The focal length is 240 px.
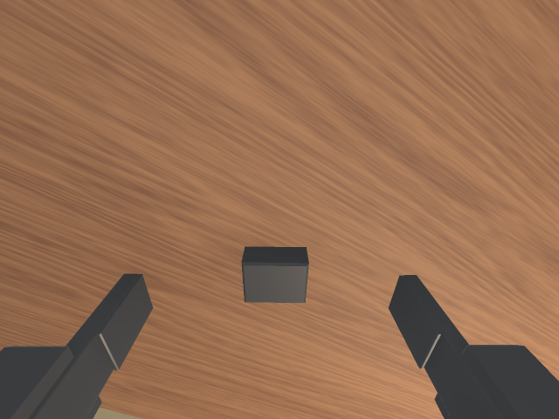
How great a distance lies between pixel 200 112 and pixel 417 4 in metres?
0.069

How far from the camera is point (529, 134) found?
0.264ft

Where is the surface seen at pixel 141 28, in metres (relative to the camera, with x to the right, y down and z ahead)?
(-0.039, -0.051, 0.067)

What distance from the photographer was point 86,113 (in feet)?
0.254

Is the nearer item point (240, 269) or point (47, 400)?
point (47, 400)

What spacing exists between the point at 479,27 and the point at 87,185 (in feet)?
0.451

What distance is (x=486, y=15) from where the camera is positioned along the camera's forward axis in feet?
0.215

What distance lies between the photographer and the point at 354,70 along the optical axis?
7.2 cm

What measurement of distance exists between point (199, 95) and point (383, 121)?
0.060 metres

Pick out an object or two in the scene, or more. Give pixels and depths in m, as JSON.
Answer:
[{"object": "block", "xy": [275, 274], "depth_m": 0.093}]

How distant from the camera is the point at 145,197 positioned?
0.091 m

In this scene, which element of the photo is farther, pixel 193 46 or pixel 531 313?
pixel 531 313

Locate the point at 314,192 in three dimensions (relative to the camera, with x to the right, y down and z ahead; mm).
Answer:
(14, -7, 90)

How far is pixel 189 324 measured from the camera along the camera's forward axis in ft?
0.410

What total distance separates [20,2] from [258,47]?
0.065 m

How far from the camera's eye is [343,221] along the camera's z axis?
9.6 centimetres

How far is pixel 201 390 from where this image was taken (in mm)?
155

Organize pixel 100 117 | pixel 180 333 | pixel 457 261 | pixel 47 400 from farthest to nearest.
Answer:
pixel 180 333 > pixel 457 261 > pixel 100 117 > pixel 47 400
